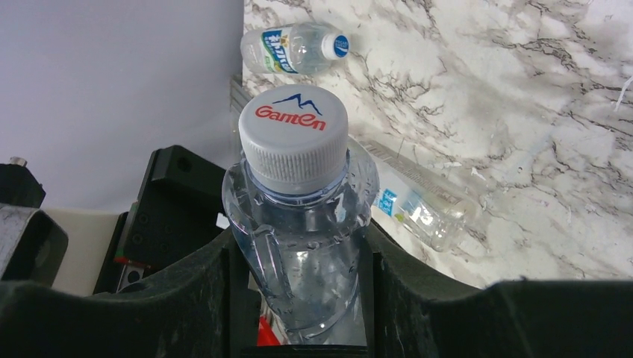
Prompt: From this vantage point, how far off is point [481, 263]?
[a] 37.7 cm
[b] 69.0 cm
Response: a

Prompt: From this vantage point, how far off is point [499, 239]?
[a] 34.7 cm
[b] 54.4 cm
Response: a

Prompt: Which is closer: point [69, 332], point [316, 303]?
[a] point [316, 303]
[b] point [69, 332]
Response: b

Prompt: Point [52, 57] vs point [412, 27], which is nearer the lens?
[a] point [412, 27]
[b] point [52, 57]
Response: a

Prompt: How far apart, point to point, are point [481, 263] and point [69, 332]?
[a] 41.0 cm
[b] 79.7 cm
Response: a

